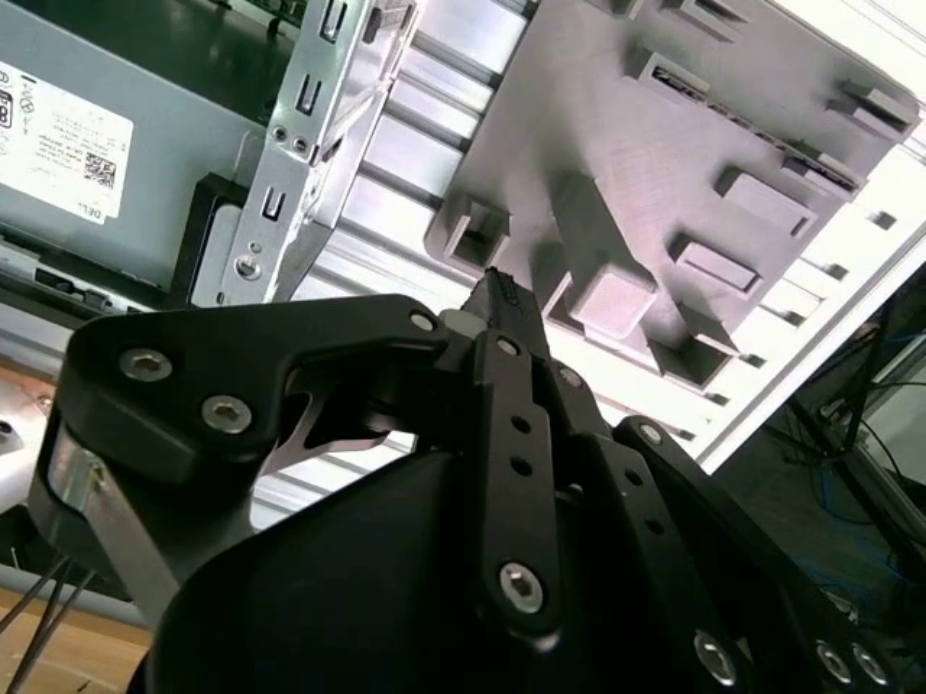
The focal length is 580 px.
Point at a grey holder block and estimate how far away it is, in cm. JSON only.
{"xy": [741, 188], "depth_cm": 32.9}
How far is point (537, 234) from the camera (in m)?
0.36
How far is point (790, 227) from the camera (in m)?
0.34
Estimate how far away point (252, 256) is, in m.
0.20
